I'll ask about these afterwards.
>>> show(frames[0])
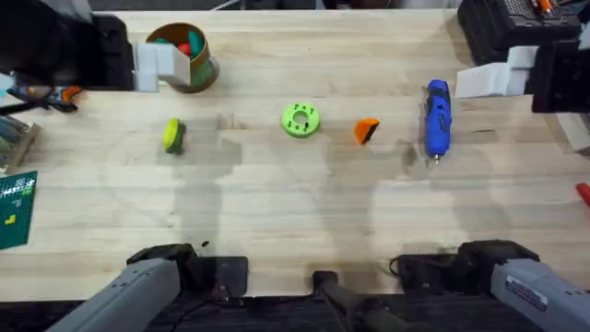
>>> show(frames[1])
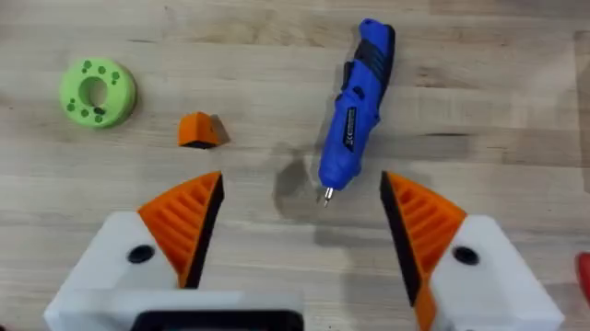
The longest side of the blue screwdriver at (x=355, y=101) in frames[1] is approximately 20.1 centimetres.
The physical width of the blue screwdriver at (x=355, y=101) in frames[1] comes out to 5.3 centimetres.
